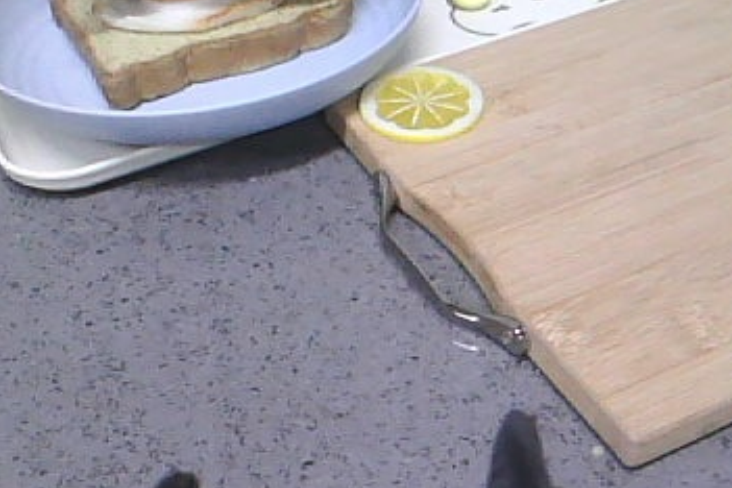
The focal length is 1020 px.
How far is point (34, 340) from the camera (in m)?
0.400
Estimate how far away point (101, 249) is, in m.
0.438
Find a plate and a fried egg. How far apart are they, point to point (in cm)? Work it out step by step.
Plate: at (21, 53), depth ≈ 52.3 cm
Fried egg: at (157, 5), depth ≈ 49.6 cm
Offset across the image ≈ 7.6 cm
Depth offset = 52.3 - 49.6 = 2.7 cm
Straight-line distance = √(offset across the image² + depth offset²) = √(7.6² + 2.7²) = 8.1 cm
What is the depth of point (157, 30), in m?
0.492
